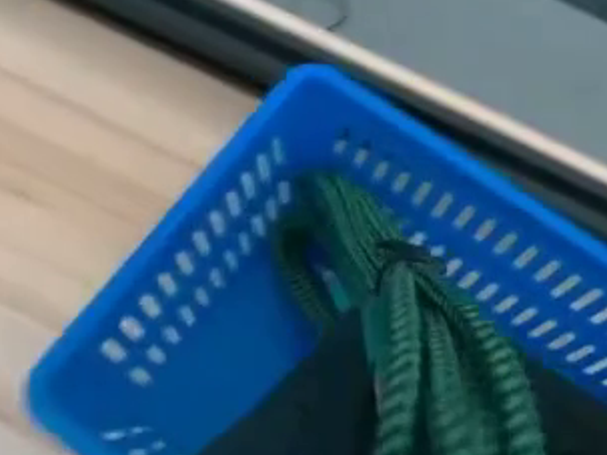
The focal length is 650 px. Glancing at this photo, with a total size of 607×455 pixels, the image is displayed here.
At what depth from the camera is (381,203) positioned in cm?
19.2

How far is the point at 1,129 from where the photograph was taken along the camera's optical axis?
0.228m

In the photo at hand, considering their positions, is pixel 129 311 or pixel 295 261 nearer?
pixel 129 311

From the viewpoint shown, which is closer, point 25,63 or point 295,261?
point 295,261

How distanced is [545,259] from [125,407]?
125 mm

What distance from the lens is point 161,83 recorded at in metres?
0.241

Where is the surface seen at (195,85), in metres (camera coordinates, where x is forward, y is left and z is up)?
(0.242, 0.039, 0.052)

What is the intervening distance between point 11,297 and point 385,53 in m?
1.146

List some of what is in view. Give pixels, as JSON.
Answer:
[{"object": "bundled green braided USB cable", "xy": [435, 381]}]

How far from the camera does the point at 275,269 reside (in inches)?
8.39

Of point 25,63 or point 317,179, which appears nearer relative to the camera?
point 317,179

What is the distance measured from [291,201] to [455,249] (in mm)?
53

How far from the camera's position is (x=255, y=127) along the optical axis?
6.86 inches

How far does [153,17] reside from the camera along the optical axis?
238mm

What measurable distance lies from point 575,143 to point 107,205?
1188 mm

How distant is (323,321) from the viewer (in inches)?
7.72

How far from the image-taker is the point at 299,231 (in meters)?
0.204

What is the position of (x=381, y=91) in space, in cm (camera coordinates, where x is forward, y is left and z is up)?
(23.1, -2.8, 4.8)
